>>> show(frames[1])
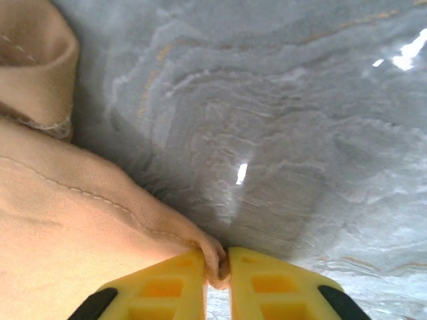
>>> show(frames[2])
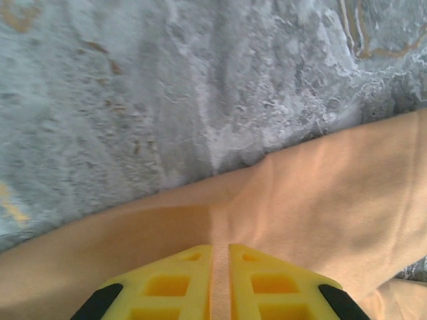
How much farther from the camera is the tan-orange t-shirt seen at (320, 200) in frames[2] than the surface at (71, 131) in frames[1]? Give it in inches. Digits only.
1.4

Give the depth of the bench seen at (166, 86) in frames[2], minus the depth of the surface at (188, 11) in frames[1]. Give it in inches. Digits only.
1.1

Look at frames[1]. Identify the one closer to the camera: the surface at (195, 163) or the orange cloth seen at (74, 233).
surface at (195, 163)

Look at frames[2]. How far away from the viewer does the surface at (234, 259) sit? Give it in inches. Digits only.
3.0

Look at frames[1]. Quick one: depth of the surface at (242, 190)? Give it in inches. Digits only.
2.9

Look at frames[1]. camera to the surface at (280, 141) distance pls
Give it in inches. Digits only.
2.4

